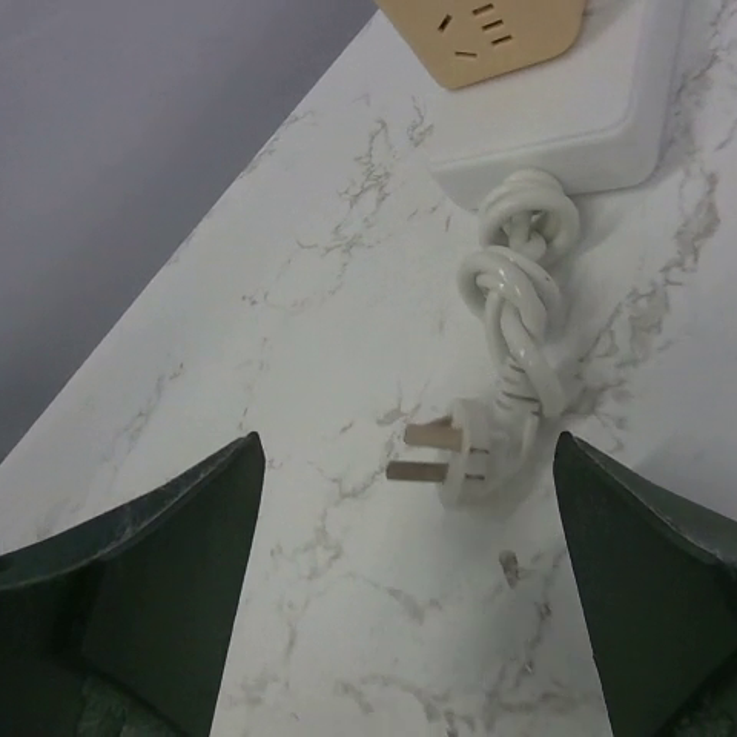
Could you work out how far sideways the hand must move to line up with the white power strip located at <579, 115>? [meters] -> 0.055 m to the right
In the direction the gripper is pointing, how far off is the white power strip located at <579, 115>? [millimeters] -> 102 mm
